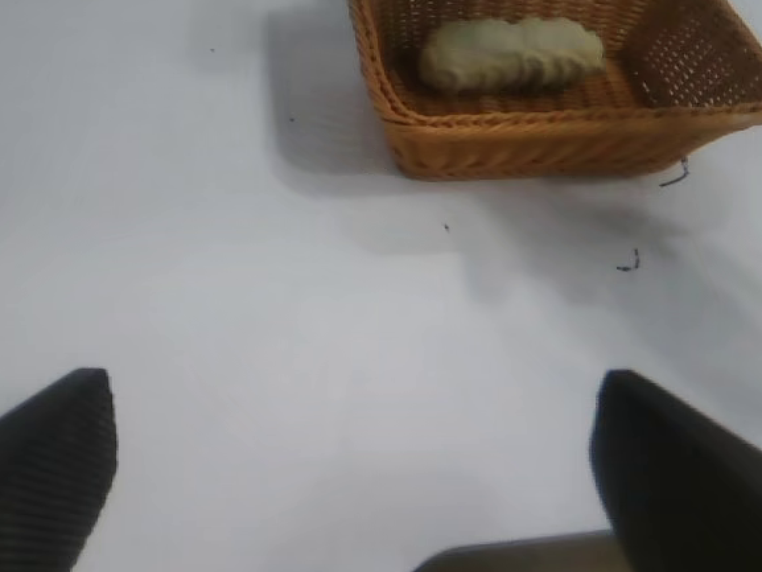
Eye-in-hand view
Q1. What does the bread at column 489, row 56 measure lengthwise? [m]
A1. ~0.130 metres

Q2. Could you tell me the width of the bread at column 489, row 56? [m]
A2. ~0.043 metres

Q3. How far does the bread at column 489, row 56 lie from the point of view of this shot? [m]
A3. ~0.461 metres

